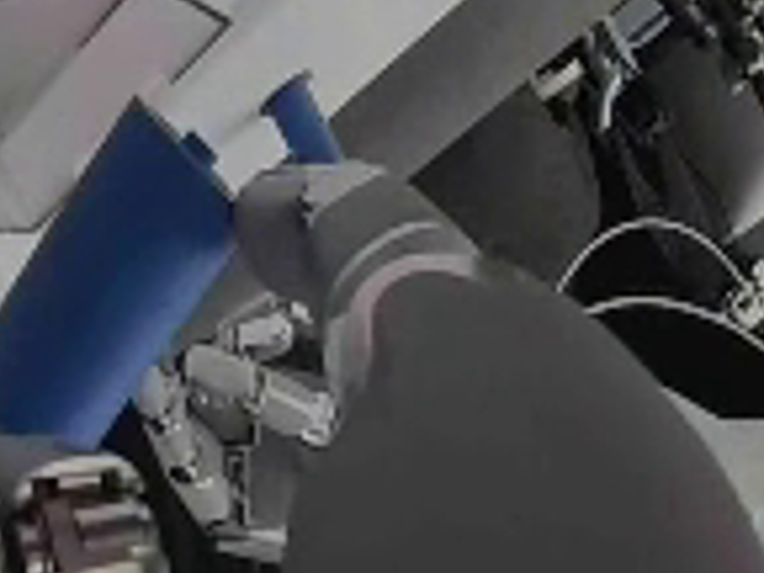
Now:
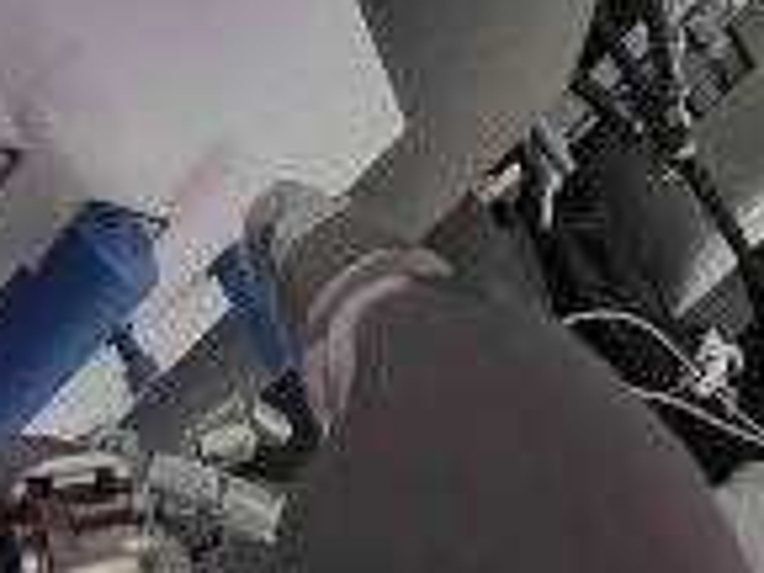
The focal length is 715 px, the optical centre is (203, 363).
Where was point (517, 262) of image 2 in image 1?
[570, 162]
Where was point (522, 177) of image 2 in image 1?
[581, 77]
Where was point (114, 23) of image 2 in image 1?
out of view
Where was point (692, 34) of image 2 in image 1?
out of view
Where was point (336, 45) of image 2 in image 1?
out of view
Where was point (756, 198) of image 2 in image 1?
out of view
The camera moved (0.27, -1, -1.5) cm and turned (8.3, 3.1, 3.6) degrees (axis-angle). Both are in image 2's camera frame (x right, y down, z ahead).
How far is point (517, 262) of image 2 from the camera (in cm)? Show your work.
Same point in image 1: (570, 162)
Lens distortion: too large to triangulate
Estimated depth: about 129.3 cm
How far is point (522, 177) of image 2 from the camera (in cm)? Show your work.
Same point in image 1: (581, 77)
Lens distortion: too large to triangulate
Estimated depth: about 149.4 cm
